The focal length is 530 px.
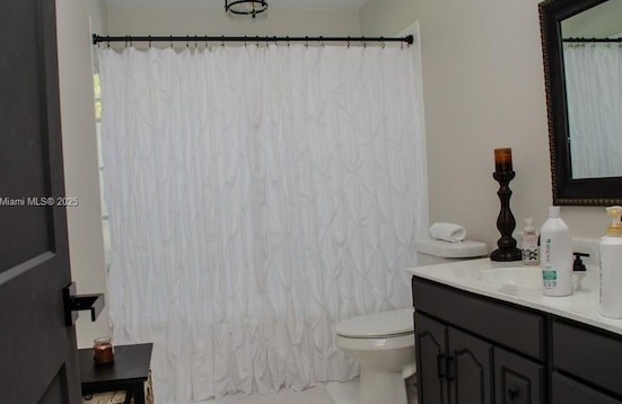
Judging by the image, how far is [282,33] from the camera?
3.73 meters

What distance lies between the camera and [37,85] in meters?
0.89

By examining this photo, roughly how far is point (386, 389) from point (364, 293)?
60 centimetres

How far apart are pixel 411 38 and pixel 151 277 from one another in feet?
6.56

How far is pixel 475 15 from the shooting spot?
8.24 feet

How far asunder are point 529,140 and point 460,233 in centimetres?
56

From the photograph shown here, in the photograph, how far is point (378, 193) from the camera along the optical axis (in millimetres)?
3055

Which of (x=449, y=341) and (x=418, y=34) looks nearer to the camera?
(x=449, y=341)

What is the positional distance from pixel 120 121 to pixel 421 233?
5.94 feet

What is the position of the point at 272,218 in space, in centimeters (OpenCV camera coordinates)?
(-22, 9, 294)

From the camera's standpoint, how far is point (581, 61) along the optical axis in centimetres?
195

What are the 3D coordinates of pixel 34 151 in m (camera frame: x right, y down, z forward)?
(-0.46, -0.08, 0.85)

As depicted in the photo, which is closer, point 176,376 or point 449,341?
point 449,341

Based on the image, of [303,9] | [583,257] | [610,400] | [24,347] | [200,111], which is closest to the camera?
[24,347]

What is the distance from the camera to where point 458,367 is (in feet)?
6.39

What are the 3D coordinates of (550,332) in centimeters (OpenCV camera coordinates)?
(67, 37, 149)

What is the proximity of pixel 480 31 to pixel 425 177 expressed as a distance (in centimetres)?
91

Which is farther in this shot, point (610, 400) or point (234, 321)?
point (234, 321)

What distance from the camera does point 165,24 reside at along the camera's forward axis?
3527mm

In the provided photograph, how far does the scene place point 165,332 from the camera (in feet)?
9.30

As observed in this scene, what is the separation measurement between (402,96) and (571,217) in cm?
134

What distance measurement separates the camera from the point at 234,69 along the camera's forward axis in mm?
2882

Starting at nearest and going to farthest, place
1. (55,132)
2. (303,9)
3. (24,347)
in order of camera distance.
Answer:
(24,347)
(55,132)
(303,9)
